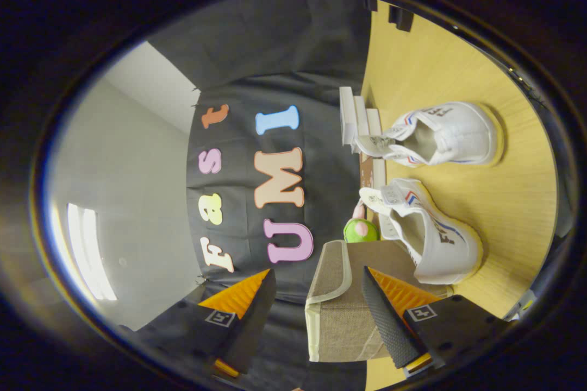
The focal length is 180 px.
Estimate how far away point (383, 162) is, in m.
0.446
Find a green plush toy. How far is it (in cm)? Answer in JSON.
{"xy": [359, 229], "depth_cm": 51.5}
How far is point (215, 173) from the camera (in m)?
0.943
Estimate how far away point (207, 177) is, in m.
0.950
